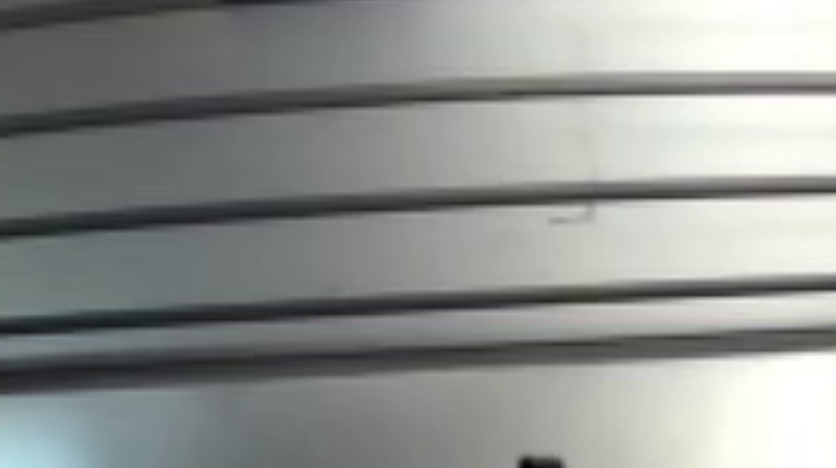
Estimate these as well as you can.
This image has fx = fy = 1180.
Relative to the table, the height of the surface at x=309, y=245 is 0.0cm.
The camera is 52.2cm above the table.
